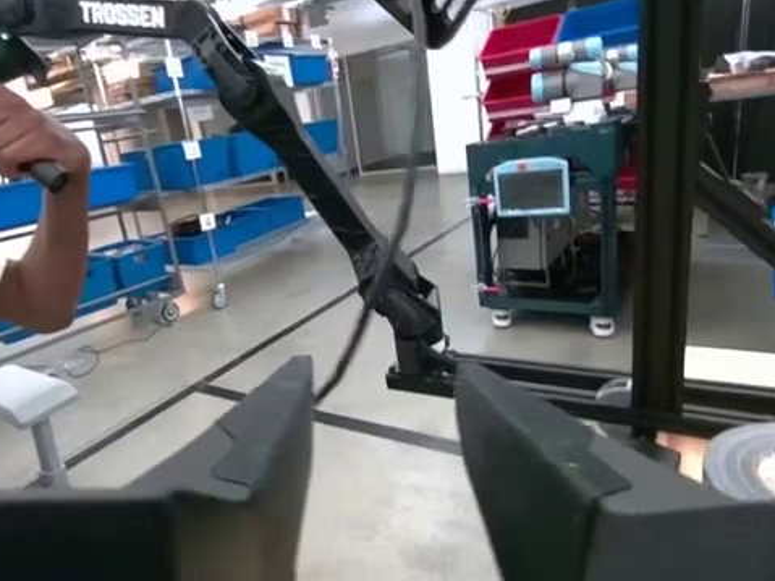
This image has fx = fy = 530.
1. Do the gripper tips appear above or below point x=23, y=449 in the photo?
Above
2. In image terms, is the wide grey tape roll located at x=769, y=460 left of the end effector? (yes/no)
No
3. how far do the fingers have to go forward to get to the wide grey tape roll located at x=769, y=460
200 millimetres
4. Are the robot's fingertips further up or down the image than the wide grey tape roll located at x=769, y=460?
Up
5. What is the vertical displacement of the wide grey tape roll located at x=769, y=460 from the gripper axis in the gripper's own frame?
Down by 179 millimetres
